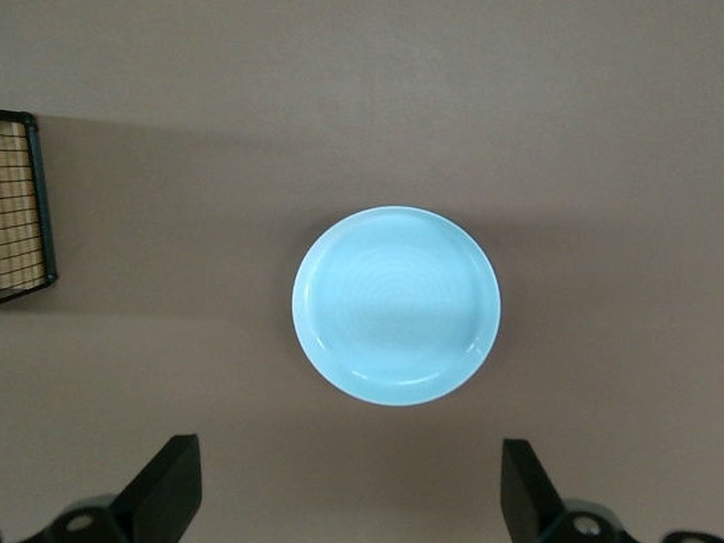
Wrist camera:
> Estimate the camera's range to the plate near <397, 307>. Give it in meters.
0.468
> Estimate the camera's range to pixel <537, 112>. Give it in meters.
0.420
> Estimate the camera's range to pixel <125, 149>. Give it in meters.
0.467
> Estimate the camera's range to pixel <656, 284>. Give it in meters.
0.440
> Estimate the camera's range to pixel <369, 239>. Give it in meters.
0.454
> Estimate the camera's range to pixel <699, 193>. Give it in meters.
0.419
